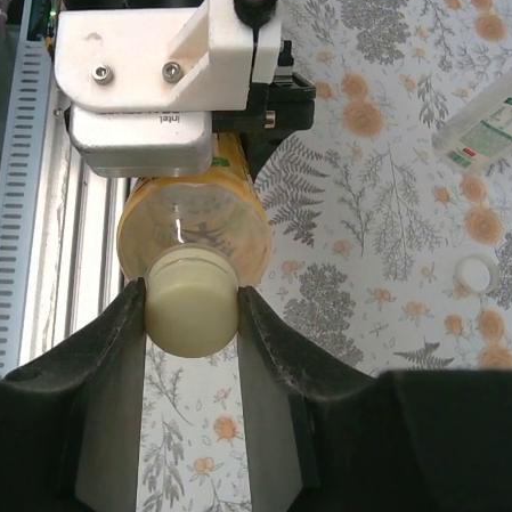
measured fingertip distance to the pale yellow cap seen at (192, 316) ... 13 mm
